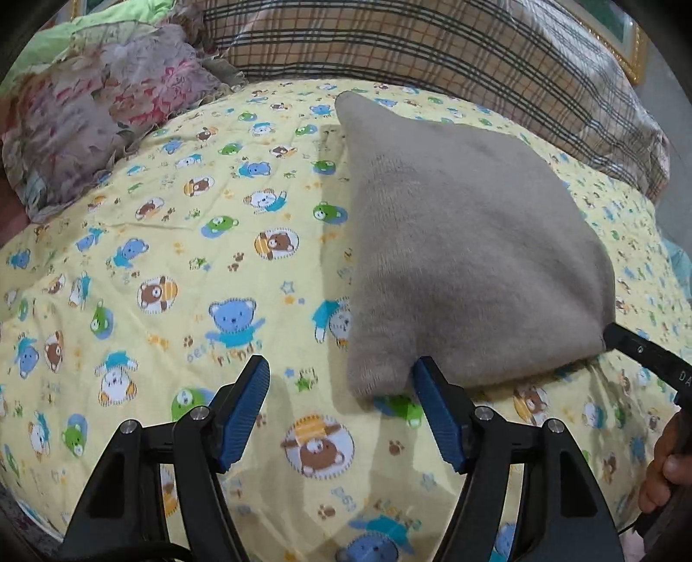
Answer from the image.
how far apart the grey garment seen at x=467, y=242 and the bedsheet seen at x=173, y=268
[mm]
179
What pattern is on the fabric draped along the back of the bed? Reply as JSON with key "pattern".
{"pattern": "plaid"}
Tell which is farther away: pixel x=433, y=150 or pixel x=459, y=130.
pixel x=459, y=130
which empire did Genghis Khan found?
The Mongol Empire
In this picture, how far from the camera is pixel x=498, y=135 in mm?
232
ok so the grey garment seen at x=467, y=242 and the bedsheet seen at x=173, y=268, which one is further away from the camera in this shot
bedsheet
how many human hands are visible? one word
One
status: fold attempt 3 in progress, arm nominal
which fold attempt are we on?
Attempt 3
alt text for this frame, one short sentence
A gripper and a hand-held tool hold the lower edge of a piece of soft cloth on a bed.
